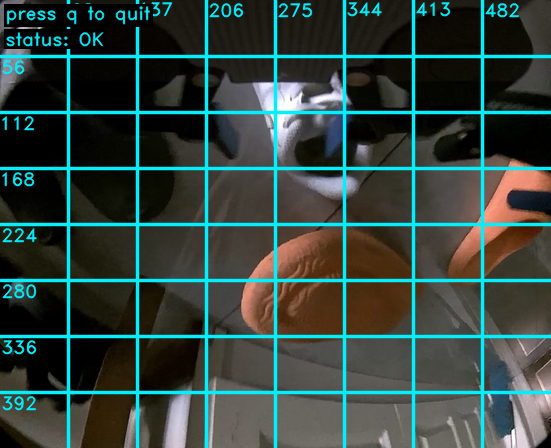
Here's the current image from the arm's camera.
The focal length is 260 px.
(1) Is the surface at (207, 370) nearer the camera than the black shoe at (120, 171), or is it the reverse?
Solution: the black shoe at (120, 171)
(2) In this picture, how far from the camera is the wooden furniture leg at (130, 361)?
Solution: about 0.194 meters
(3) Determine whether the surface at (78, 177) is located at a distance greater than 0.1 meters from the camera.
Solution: yes
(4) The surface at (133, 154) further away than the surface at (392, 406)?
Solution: no
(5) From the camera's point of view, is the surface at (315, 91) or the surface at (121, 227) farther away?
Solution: the surface at (121, 227)
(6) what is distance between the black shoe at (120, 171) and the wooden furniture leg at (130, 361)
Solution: about 0.184 meters
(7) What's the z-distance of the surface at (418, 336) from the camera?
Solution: about 0.385 meters
